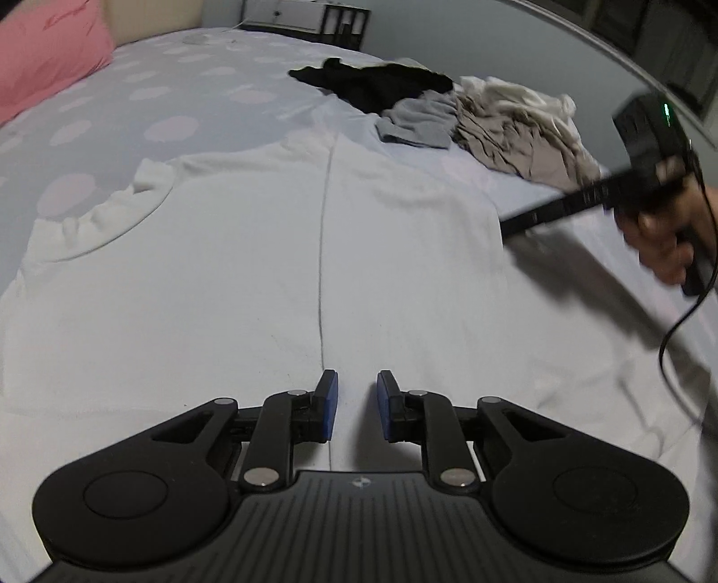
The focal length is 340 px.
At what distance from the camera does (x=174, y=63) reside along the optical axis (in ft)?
1.568

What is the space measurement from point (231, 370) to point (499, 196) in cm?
30.9

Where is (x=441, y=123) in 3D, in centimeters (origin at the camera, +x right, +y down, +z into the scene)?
(10.7, -22.2, 37.5)

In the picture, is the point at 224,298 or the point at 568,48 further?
the point at 568,48

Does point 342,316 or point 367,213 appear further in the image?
point 367,213

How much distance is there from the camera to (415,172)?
0.290 meters

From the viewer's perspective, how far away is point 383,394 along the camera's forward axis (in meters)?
0.124

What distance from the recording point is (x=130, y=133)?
10.98 inches

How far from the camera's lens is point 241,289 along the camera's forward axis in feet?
0.595

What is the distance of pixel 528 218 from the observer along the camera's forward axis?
0.802 ft

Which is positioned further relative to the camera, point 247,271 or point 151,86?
point 151,86

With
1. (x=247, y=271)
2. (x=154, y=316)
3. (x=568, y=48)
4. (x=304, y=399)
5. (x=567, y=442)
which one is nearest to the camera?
(x=567, y=442)

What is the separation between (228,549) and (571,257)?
13.58 inches

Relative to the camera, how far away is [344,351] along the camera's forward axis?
0.558 ft

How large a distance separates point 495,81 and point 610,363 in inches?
21.90

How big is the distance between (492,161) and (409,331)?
31.0 centimetres

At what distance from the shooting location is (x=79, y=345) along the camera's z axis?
0.132 m

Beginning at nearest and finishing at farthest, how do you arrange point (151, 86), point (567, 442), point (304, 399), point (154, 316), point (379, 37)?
point (567, 442)
point (304, 399)
point (154, 316)
point (151, 86)
point (379, 37)

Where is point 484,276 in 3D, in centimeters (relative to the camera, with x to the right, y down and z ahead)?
(9.2, -1.4, 22.9)

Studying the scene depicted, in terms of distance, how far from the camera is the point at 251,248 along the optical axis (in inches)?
7.96

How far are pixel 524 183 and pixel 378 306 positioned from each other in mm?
306

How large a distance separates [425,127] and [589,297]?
266 millimetres

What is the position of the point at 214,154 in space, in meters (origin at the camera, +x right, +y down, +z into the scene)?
(-0.128, -0.125, 0.254)
